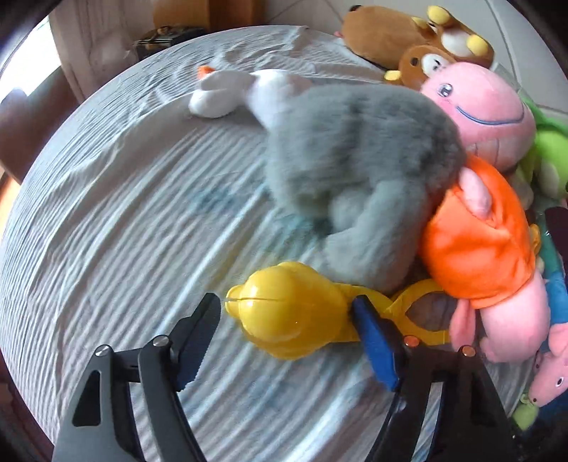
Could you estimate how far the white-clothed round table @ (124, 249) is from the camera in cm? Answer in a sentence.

It's roughly 13.0 centimetres from the lens.

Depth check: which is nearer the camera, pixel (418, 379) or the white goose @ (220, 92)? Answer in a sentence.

Pixel (418, 379) is closest.

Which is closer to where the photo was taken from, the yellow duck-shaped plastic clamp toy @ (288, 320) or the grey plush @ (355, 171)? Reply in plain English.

The yellow duck-shaped plastic clamp toy, by the look of it.

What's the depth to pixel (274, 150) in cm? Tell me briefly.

12.2 centimetres, roughly.

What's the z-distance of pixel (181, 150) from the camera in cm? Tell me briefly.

16.4 centimetres or so.

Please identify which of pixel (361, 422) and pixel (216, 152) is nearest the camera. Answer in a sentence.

That would be pixel (361, 422).

